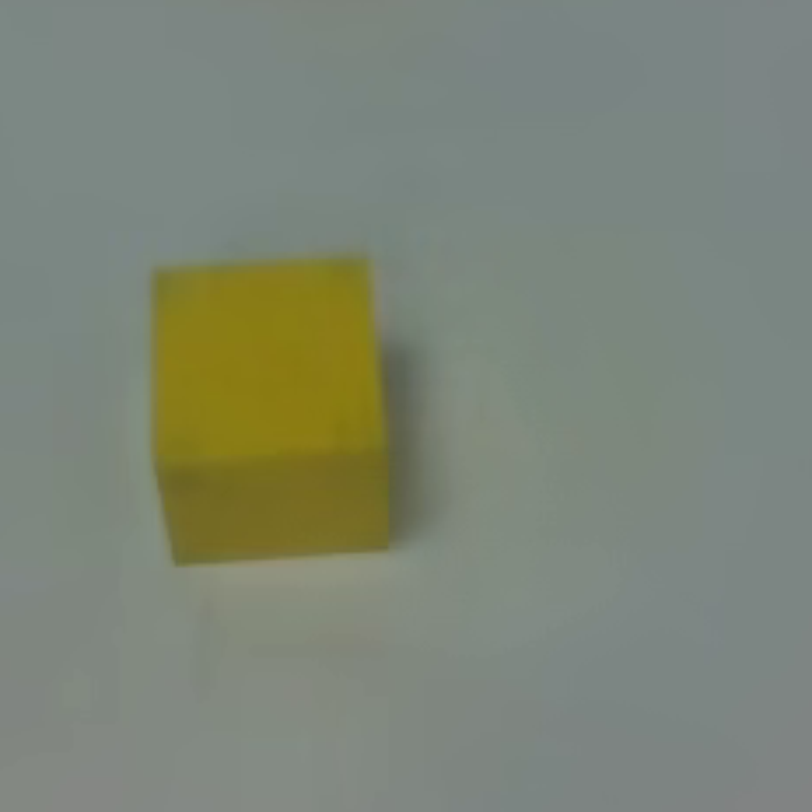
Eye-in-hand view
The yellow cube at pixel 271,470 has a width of 1.6 inches.
